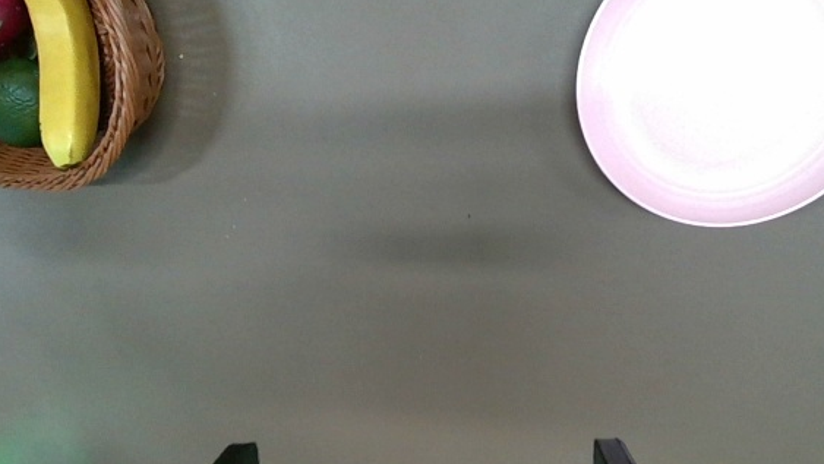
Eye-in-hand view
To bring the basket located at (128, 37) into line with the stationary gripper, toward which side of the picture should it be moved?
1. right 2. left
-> 1.
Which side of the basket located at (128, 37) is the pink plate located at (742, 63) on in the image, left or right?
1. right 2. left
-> 1.
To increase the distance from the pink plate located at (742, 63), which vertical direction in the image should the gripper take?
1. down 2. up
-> 1.
